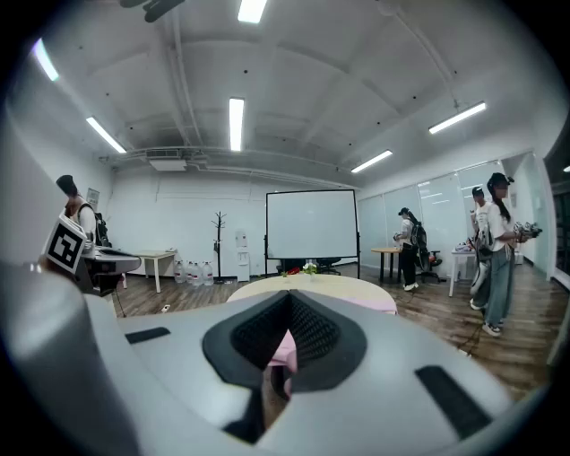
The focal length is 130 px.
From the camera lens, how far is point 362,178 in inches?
170.57

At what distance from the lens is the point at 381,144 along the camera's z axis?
115.79 inches

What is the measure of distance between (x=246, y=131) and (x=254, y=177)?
1281 mm

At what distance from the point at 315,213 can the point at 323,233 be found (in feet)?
0.95

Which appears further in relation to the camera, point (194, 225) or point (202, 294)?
point (194, 225)

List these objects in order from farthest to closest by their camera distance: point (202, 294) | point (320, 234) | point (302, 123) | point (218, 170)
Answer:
point (218, 170) > point (302, 123) > point (202, 294) > point (320, 234)

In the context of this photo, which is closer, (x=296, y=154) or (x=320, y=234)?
(x=320, y=234)

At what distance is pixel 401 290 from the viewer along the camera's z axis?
1958mm

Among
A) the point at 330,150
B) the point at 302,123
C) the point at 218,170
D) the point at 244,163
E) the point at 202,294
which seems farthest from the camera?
the point at 330,150

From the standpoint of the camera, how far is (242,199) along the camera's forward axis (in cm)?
358.0

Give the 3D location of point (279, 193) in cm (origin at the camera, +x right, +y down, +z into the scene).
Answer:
(-7.9, -46.4, 178.0)

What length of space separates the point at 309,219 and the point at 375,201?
3.55 metres

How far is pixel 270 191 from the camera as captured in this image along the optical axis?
3858 millimetres

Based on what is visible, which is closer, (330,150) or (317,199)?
(317,199)

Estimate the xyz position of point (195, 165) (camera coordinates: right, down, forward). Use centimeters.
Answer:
(-219.6, -151.3, 280.7)

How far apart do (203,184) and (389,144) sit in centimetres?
532.2

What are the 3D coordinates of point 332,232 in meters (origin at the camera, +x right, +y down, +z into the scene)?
(0.612, 0.064, 1.661)

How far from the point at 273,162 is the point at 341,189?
2689 mm

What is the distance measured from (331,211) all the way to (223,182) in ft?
10.21

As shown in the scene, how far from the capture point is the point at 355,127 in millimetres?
2666

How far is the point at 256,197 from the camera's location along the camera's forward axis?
12.173 ft

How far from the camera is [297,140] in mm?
3392

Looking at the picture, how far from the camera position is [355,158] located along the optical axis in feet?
12.31
